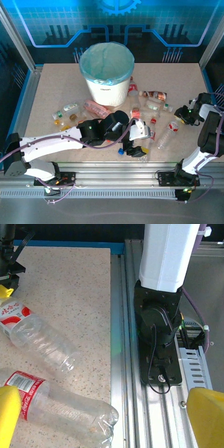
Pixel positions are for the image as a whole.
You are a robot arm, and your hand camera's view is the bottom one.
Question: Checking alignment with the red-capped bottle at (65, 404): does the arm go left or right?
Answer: Left

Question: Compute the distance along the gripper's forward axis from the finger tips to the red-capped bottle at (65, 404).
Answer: 12.9 cm

